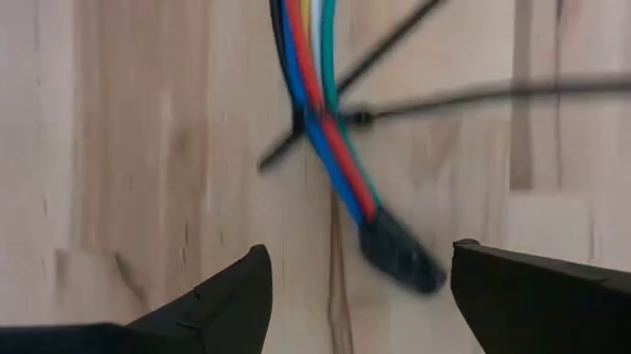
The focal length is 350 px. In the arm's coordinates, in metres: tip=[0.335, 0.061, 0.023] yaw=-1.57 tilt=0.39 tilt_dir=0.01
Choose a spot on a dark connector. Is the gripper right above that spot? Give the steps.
Dark connector: at (397, 250)
Going straight down, the gripper lands at: (354, 245)
Gap right in the picture ≈ 0.016 m
Gap up in the picture ≈ -0.002 m
Picture right, in the arm's axes = (cos(yaw), sin(yaw)) = (cos(-1.57), sin(-1.57)) = (0.001, -1.000)
Picture up, in the arm's axes = (-sin(yaw), cos(yaw)) = (1.000, 0.001)
Move = gap right · picture right + gap up · picture up = 0.016 · (0.001, -1.000) + (-0.002) · (1.000, 0.001) = (-0.002, -0.016) m
New position = tip + move = (0.335, 0.061) + (-0.002, -0.016) = (0.333, 0.045) m
Length of the move = √((-0.002)² + (-0.016)²) = 0.016 m
Lined up (within 0.02 m)? 0.016 < 0.02, so yes
